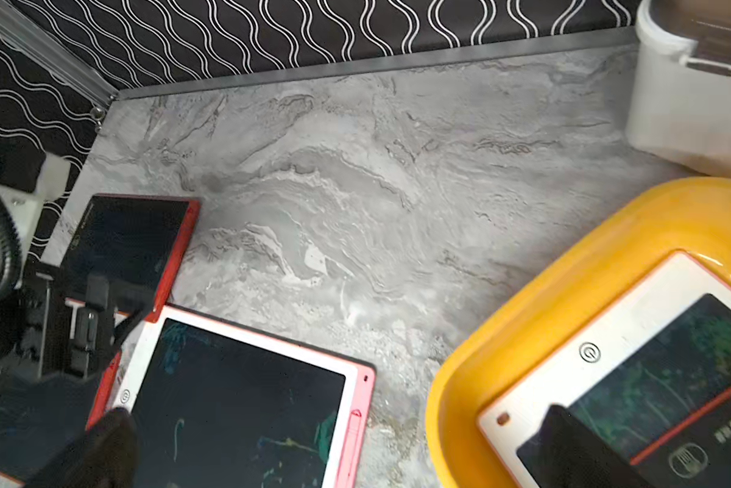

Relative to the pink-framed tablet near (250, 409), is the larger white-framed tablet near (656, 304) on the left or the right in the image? right
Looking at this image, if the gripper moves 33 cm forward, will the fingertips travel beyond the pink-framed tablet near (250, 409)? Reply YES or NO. YES
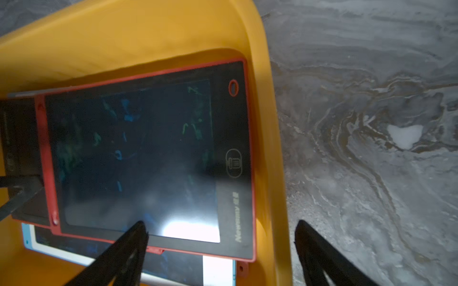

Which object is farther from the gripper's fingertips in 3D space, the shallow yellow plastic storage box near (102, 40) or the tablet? shallow yellow plastic storage box
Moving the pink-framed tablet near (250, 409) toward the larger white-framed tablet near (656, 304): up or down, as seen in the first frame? up
